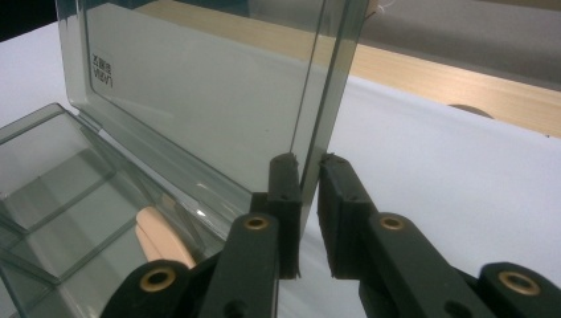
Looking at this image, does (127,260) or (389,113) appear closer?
(127,260)

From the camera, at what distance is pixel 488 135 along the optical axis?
203mm

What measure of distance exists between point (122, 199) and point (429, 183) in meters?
0.197

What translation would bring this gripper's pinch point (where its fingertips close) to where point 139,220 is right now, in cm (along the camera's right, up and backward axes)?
(-9.0, -2.7, -5.3)

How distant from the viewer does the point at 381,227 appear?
69 mm

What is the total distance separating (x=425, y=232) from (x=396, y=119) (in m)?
0.095

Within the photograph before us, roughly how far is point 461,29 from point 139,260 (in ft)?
7.120

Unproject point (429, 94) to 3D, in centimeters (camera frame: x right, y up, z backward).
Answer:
(14.4, 6.2, -27.3)

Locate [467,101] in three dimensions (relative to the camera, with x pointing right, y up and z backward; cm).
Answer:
(17.3, 5.4, -26.2)

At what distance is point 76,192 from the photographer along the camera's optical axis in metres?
0.194

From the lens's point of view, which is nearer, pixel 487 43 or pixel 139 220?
pixel 139 220

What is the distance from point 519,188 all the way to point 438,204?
52 mm

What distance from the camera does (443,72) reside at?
0.974ft

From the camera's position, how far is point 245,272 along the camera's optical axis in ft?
0.185

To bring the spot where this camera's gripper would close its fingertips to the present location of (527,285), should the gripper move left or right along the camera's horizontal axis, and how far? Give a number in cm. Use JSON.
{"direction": "right", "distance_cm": 3.9}

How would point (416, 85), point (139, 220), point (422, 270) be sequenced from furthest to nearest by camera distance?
point (416, 85) > point (139, 220) > point (422, 270)

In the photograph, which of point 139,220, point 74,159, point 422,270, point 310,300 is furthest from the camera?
point 74,159

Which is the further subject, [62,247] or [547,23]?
[547,23]

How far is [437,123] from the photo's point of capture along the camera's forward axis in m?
0.214

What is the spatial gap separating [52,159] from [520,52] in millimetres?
2068

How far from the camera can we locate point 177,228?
6.59 inches

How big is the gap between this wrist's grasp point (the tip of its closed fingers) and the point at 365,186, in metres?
0.083

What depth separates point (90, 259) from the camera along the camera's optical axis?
161 millimetres

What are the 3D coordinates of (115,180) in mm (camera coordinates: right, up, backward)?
(-114, -15, -198)

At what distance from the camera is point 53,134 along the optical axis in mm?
202

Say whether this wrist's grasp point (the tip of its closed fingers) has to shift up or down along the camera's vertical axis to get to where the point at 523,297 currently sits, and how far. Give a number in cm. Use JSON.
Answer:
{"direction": "down", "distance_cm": 1.7}

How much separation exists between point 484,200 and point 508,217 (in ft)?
0.046
